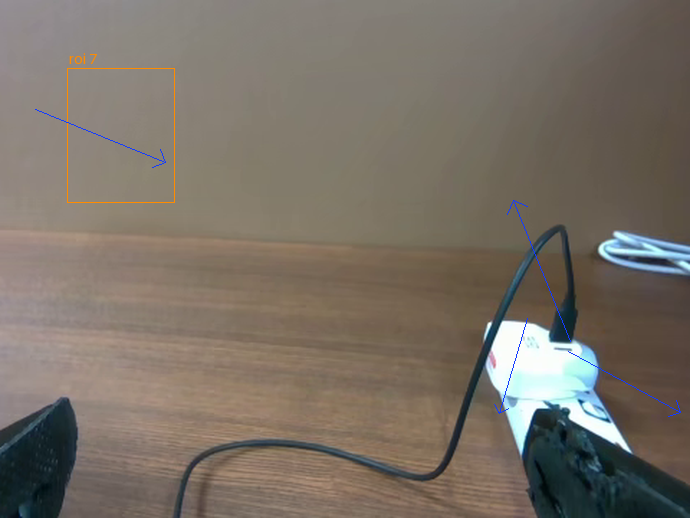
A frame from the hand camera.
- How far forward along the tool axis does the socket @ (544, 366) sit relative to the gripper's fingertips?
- about 192 mm
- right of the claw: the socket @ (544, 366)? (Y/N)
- Y
